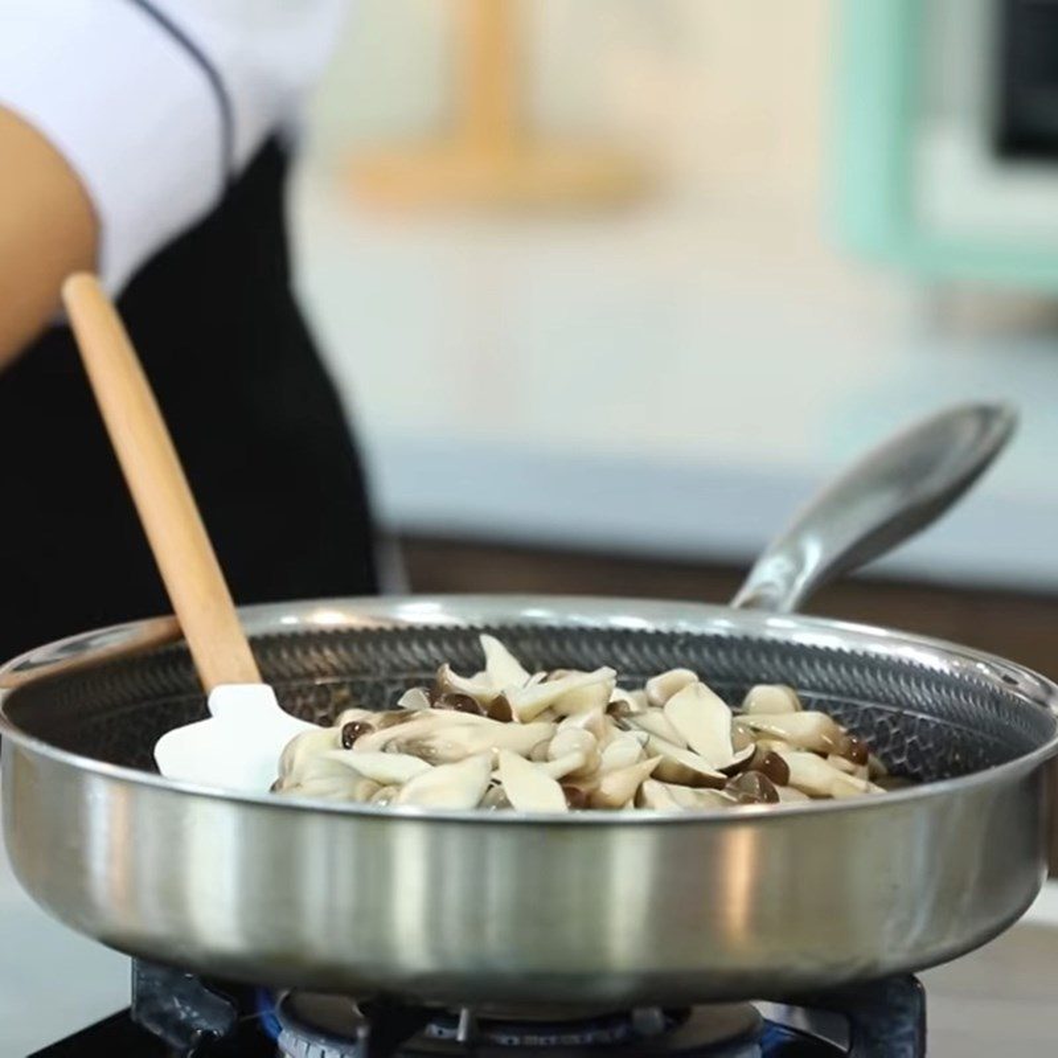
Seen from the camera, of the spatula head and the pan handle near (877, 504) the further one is the pan handle.
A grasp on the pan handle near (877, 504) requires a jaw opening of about 0.03 m.
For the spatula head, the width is 0.05 m.
